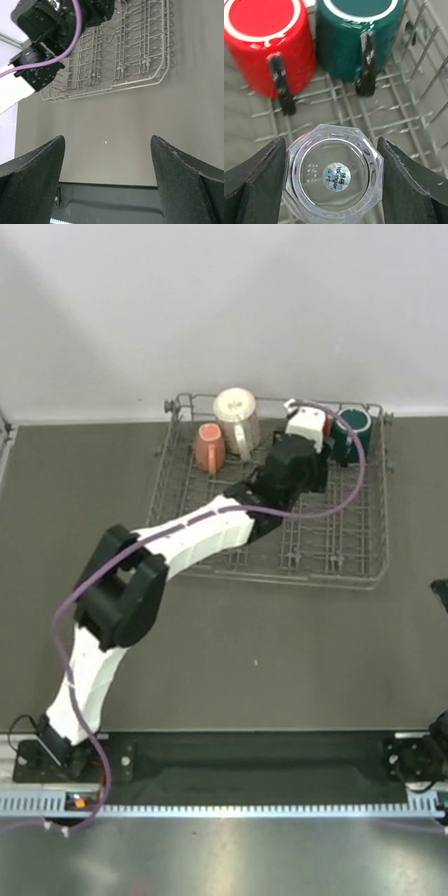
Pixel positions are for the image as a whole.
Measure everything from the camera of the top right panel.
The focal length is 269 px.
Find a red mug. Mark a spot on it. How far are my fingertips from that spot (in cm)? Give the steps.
Where the fingertips would meet: pixel (331, 145), depth ~ 14.9 cm
Red mug: pixel (268, 35), depth ~ 23.1 cm
Forward = object depth - fingertip depth = 23.1 - 14.9 = 8.2 cm
Right of the fingertips ~ -5.4 cm
Down from the fingertips ~ -8.4 cm
Total distance = sqrt(forward**2 + right**2 + down**2) = sqrt(8.2**2 + (-5.4)**2 + (-8.4)**2) = 12.9 cm
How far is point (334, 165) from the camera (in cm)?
13.9
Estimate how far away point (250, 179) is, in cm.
9.0
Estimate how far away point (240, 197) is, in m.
0.08
